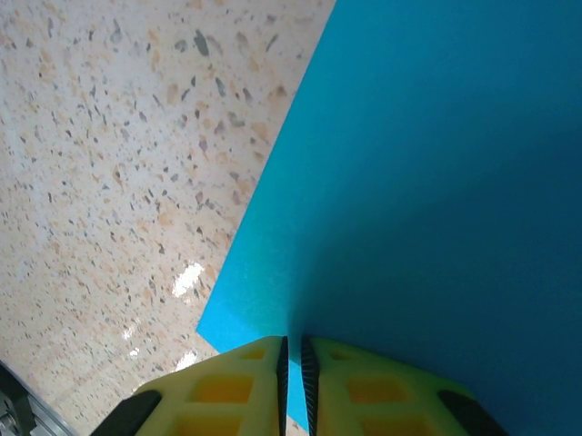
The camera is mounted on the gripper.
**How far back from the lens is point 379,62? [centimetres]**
5.7

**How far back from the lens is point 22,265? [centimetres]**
17.4

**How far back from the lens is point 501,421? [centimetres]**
6.7

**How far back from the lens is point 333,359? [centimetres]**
7.5

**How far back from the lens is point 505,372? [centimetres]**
6.4

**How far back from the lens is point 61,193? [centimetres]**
12.8

